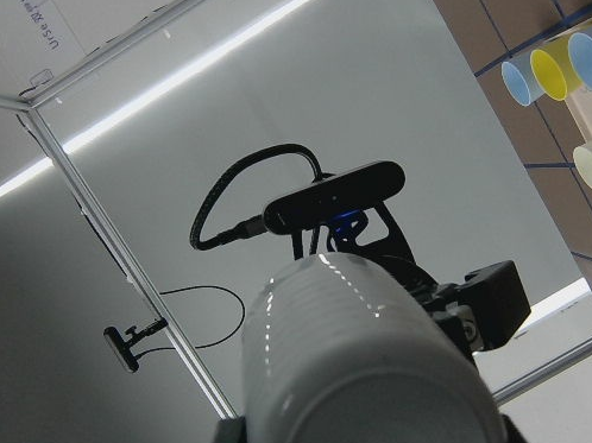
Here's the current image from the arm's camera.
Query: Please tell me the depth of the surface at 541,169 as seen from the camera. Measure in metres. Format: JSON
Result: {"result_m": 1.176}
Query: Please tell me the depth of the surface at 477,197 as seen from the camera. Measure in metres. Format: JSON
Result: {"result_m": 2.524}
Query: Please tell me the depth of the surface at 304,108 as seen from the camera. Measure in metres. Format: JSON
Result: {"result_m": 2.513}
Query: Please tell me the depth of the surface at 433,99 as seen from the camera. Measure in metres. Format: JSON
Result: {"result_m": 2.489}
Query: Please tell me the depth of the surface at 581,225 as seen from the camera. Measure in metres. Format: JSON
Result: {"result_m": 1.128}
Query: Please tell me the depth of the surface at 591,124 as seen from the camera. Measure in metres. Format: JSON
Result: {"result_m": 0.866}
